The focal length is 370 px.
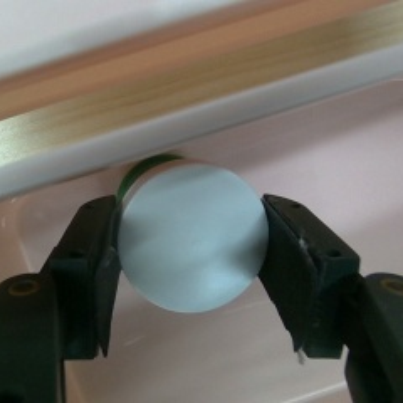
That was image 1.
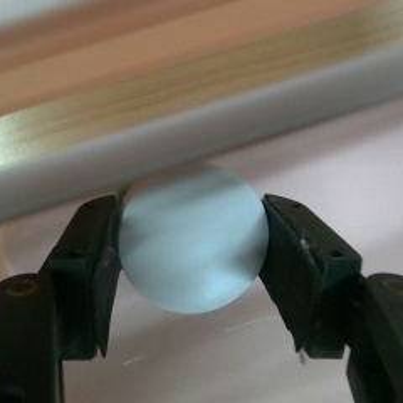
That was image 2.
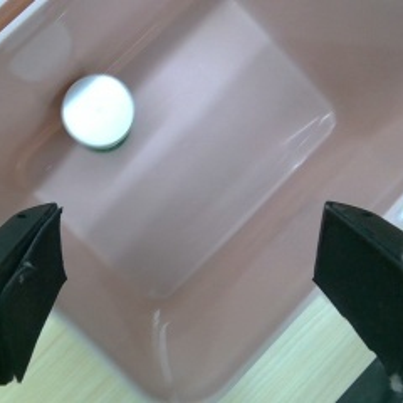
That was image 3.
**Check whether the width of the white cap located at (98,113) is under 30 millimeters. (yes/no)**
no

